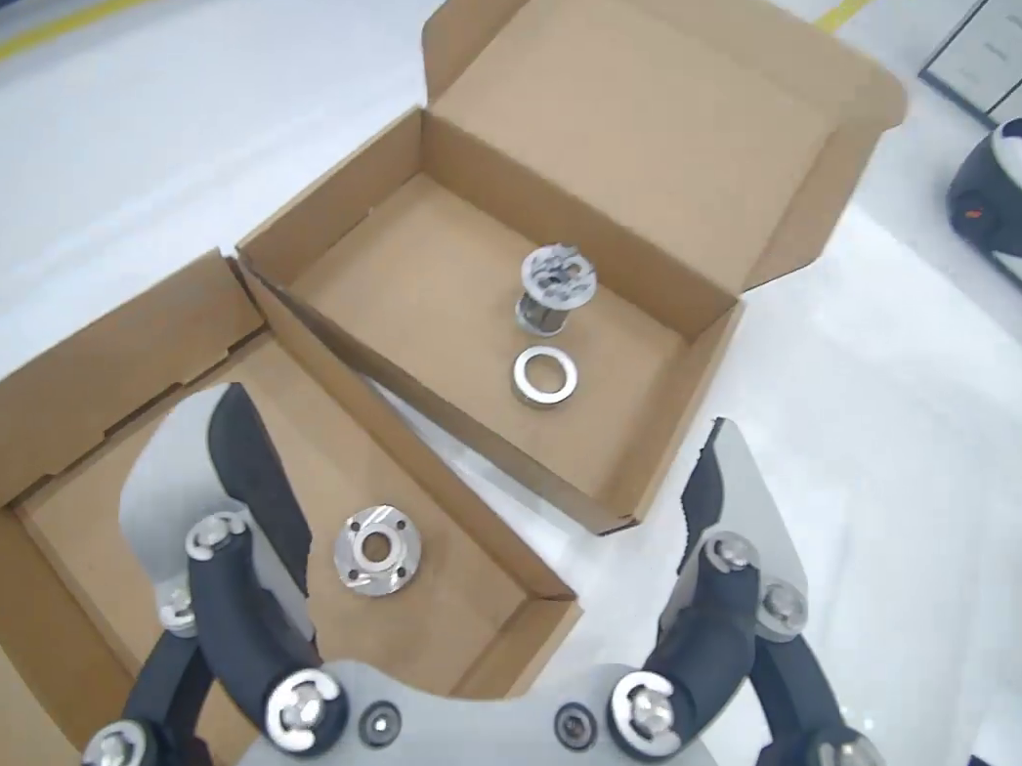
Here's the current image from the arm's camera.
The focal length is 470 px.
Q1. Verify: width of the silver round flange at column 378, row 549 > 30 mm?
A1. yes

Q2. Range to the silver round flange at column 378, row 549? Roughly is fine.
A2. 12 in

